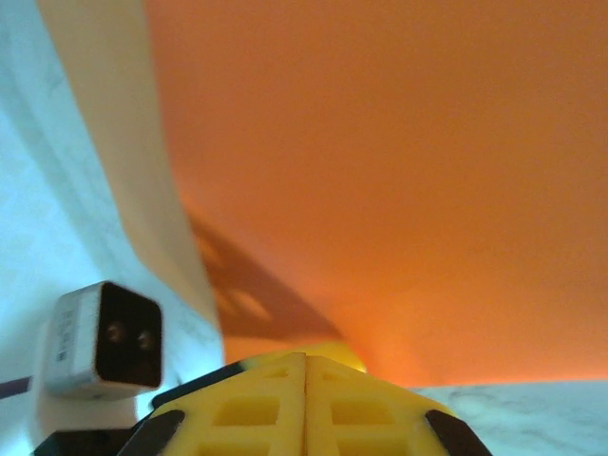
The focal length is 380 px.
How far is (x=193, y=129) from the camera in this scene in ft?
0.584

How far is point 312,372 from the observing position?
0.259ft

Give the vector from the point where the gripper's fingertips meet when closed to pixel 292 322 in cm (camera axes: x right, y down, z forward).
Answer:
(-0.6, 1.0, 9.5)

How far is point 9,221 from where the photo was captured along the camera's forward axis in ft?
1.654

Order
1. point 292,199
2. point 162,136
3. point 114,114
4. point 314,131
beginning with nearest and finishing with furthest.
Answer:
point 314,131 → point 292,199 → point 162,136 → point 114,114

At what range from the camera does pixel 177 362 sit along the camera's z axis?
0.497m

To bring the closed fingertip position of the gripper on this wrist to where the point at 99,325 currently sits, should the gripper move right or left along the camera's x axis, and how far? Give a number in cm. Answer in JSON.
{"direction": "left", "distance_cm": 8.1}

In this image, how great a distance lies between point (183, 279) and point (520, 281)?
25.5cm

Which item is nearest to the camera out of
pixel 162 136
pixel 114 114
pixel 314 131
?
pixel 314 131

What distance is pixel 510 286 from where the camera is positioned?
3.68 inches

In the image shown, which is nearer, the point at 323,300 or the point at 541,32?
the point at 541,32

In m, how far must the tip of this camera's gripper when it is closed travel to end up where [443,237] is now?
0.051

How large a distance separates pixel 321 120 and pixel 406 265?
0.052 meters

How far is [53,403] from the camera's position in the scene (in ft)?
0.467

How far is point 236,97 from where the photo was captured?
14.2 cm

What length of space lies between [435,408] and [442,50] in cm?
7.2

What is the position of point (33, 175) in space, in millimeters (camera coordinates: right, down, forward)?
(-385, -80, 527)

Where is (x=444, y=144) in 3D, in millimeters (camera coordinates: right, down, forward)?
(34, -21, 90)

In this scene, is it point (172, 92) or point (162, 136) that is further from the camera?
point (162, 136)

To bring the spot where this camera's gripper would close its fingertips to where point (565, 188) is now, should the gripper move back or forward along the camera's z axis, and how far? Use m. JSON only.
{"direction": "back", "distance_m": 0.018}

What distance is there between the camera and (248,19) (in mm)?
118

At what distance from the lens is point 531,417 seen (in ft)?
0.359

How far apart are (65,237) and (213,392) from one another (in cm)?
57.5

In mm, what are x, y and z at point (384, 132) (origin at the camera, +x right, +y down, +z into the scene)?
(22, -26, 100)

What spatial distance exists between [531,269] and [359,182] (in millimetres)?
52

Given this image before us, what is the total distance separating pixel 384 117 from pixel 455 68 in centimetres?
2.2

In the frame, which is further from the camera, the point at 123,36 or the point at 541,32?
the point at 123,36
